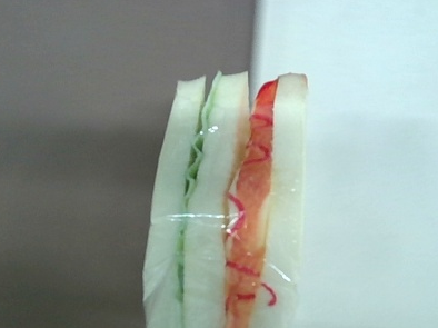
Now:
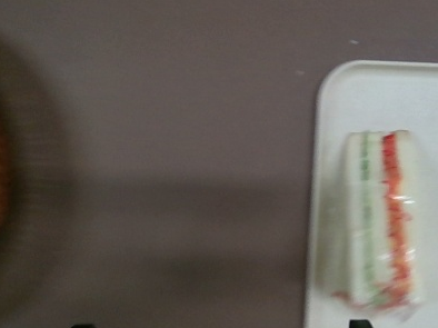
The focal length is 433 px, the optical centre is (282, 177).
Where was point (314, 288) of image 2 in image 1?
hidden
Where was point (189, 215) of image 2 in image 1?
[79, 134]
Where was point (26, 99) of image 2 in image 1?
out of view
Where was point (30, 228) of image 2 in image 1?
out of view
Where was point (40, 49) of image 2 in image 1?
out of view
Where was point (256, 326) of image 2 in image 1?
hidden
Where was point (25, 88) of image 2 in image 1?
out of view
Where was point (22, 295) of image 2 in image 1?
out of view
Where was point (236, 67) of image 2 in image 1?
out of view
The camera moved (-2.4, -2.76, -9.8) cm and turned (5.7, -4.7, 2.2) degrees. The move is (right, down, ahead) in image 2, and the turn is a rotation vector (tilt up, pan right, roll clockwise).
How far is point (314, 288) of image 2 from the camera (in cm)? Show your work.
Match in image 1: hidden, so can't triangulate
Depth: about 36.9 cm
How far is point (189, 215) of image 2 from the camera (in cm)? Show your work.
Match in image 1: (79, 134)
Lens distortion: small
Without the rotation = (79, 134) rotated by (-5.7, 4.7, -2.2) degrees = (121, 185)
Shift in x = 121 - 189 = -68 px
Pixels from centre = 121 - 282 = -161 px
Depth = (focal length * move right - pixels from centre * move ahead) / shift = (433 * (-2.4) - (-161) * (-9.8)) / (-68) = (-1039.2 - 1577.8) / (-68) = -2617 / (-68) = 38.5 cm
